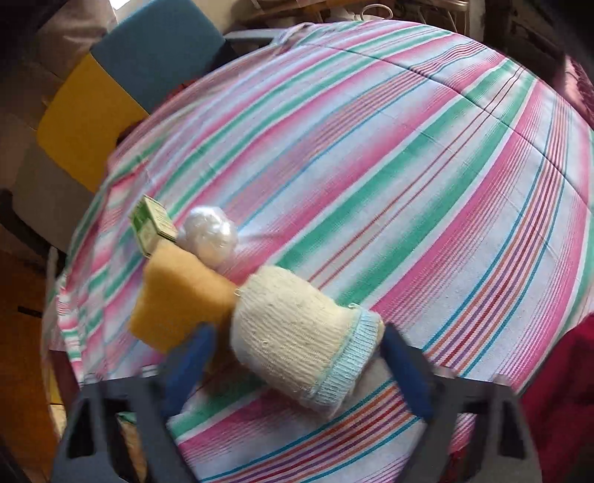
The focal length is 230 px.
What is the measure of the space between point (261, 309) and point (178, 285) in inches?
1.86

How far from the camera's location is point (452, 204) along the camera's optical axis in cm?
12.5

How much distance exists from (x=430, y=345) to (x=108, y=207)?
16.09 inches

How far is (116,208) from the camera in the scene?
260mm

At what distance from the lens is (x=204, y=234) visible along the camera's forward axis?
0.457 ft

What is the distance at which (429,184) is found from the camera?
13.5 cm

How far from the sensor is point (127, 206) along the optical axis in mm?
261

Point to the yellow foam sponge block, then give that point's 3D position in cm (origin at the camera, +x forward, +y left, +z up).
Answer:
(175, 297), at (11.0, 6.5, -2.1)

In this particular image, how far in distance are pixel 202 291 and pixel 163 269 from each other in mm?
25

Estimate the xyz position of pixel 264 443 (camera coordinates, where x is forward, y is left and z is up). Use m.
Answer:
(0.118, 0.021, -0.127)

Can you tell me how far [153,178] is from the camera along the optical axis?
255 mm

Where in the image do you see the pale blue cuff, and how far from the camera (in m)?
[346, 359], 0.088 m

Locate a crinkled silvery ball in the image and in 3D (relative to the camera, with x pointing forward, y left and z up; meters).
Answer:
(210, 238), at (0.140, 0.055, 0.013)

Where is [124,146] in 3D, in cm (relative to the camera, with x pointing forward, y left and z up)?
(26.7, 28.7, 18.8)

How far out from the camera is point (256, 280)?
11.8 centimetres

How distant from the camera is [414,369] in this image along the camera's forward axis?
0.07 meters

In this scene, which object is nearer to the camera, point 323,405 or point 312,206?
point 323,405

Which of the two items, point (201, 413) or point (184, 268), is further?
point (201, 413)

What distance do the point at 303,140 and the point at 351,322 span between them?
16.1cm

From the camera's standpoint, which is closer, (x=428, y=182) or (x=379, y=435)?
(x=379, y=435)
